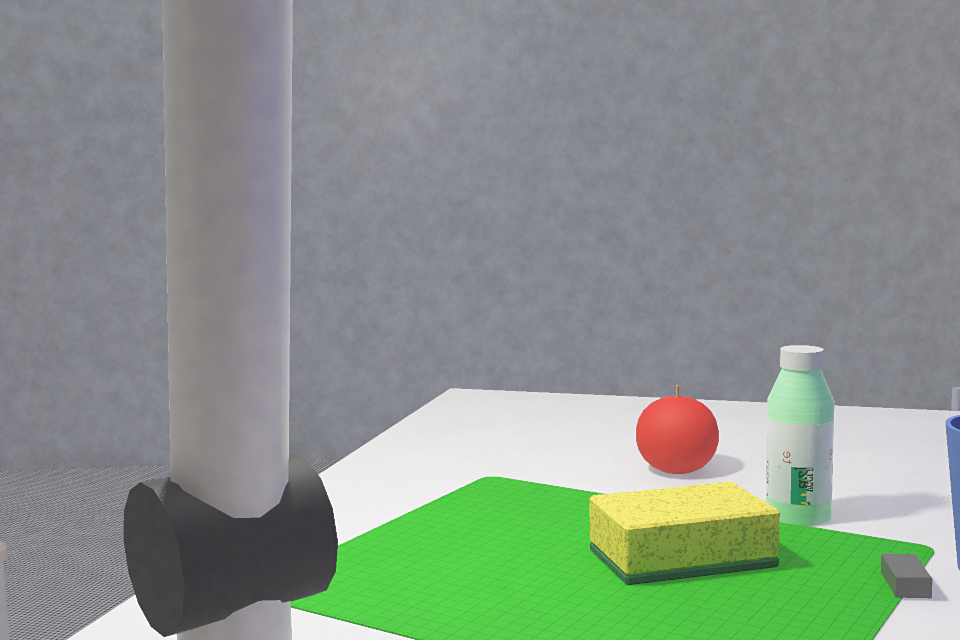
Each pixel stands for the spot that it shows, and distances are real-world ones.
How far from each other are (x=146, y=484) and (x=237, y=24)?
7.70 inches

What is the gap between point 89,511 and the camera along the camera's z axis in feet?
12.20

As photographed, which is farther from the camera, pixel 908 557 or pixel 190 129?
pixel 908 557

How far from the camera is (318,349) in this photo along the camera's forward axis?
13.766ft

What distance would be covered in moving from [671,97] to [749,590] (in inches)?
140.34

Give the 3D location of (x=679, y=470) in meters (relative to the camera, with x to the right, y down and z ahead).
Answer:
(0.164, 0.123, 0.969)

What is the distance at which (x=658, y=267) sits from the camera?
4.22 metres

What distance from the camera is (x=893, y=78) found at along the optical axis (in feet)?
13.66

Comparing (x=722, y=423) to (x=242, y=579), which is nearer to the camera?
(x=242, y=579)

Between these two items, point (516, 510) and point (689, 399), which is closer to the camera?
point (516, 510)

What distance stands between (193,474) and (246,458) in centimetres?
2.3

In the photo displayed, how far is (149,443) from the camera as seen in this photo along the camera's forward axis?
4.21 meters

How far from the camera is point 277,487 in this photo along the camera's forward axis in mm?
507

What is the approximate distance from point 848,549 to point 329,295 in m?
3.47

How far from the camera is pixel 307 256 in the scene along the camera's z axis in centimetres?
414.3

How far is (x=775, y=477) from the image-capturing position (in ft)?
2.80

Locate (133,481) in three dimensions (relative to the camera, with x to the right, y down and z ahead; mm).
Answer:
(-1184, 552, 4037)
